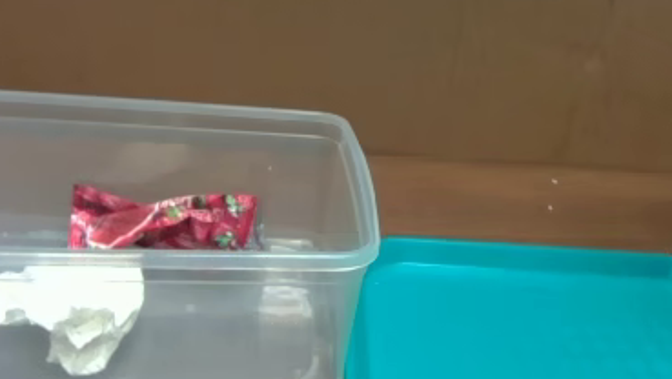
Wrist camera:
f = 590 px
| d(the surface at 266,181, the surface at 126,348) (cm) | 17.5 |
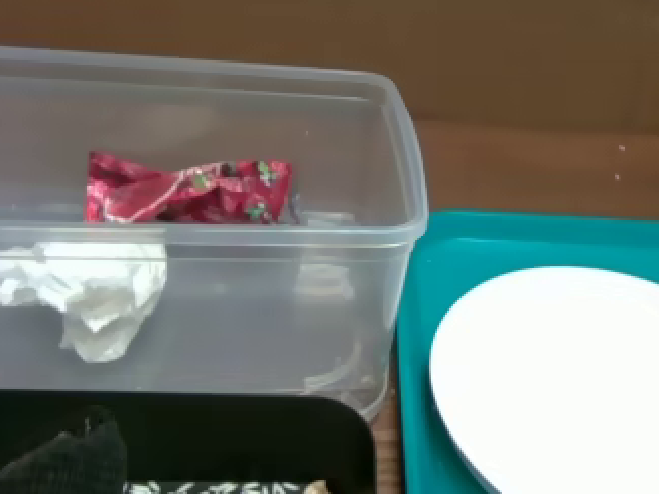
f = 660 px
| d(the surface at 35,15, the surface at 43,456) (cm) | 57.6 |
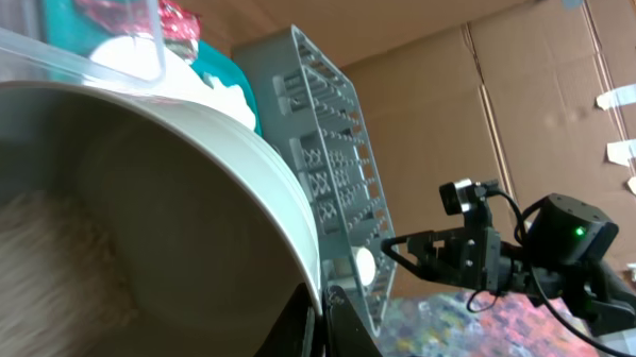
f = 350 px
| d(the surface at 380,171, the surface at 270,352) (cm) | 108.1 |
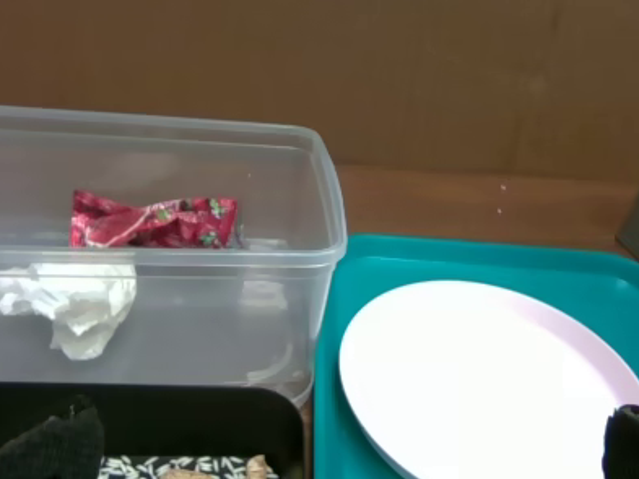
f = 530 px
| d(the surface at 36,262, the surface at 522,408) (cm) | 27.2 |
